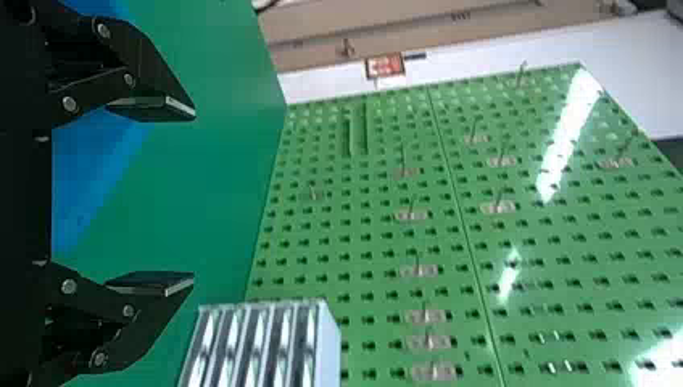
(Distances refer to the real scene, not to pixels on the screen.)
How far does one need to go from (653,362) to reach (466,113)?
0.733m

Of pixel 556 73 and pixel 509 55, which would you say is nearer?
pixel 556 73

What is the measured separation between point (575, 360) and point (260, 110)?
907 mm

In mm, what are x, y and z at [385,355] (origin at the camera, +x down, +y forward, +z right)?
(291, 635, 78)

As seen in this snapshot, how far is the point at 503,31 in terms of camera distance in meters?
1.610

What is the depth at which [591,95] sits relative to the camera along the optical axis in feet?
3.309

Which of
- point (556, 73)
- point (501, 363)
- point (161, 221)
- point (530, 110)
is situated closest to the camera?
point (161, 221)

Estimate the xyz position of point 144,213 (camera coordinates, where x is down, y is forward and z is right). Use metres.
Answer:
(0.024, 0.495, -0.285)

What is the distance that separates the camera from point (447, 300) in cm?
68.2

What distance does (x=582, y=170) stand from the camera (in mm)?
835

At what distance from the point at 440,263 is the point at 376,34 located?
1.491 m

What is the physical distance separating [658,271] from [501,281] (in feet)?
0.922

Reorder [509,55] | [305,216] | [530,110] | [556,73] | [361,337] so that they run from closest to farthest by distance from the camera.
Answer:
[361,337] < [305,216] < [530,110] < [556,73] < [509,55]

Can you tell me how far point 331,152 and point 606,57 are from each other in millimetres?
1125

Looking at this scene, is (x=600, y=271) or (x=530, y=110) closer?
(x=600, y=271)

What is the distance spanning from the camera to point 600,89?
102.3 cm

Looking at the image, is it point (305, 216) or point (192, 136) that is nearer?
point (192, 136)

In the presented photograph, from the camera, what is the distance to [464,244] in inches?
29.89

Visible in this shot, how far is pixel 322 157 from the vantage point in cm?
103.8

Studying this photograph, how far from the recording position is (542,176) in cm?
84.6

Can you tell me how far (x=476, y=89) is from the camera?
1132 millimetres

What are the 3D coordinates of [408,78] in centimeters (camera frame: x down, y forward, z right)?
(-49.8, 146.1, 27.4)

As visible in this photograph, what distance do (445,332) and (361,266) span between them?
0.218m
